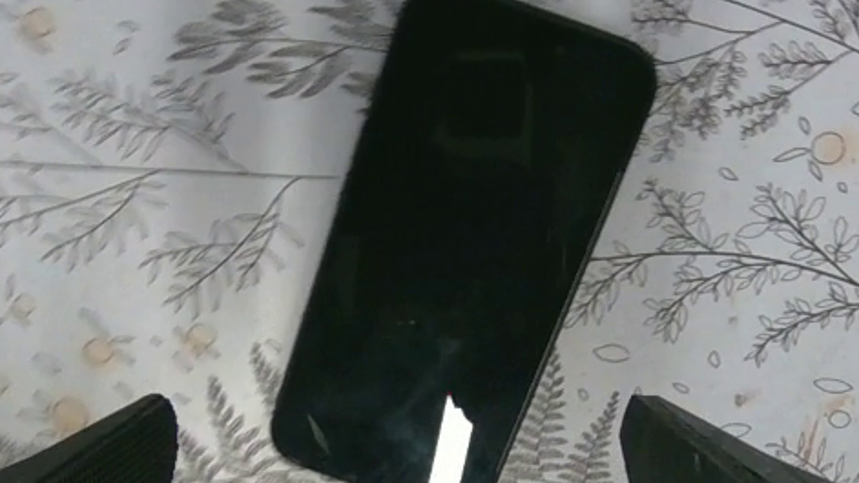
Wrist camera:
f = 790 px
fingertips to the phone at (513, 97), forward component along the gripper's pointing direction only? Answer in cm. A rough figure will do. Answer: approximately 10 centimetres
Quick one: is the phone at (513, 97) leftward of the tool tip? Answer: no
